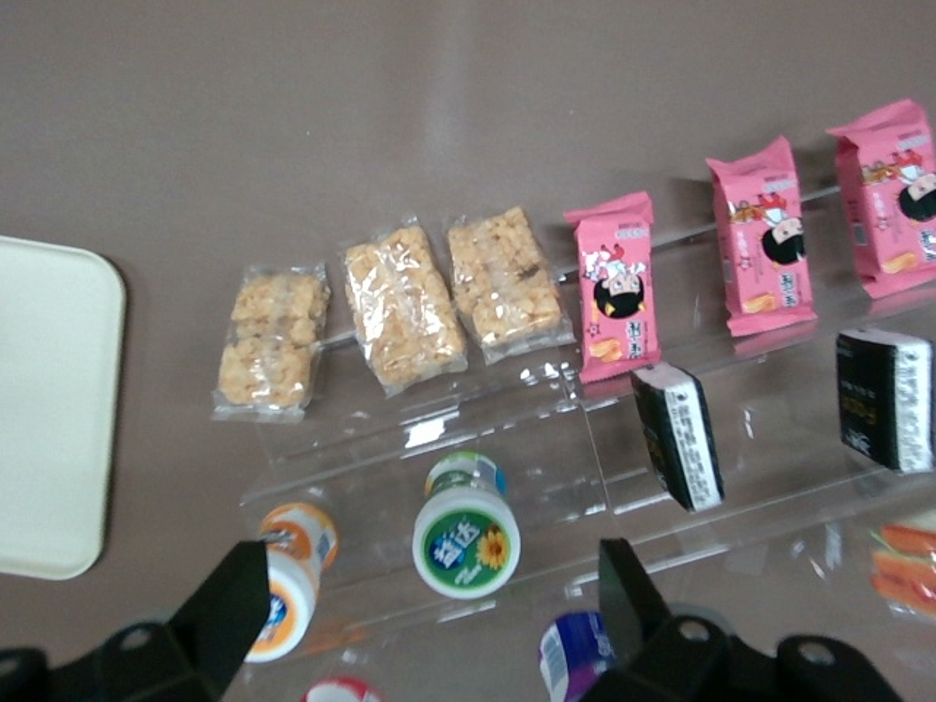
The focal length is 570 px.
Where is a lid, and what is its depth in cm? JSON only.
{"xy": [465, 534], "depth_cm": 28.5}
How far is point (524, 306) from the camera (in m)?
0.384
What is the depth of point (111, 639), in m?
0.096
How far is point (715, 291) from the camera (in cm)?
43.7
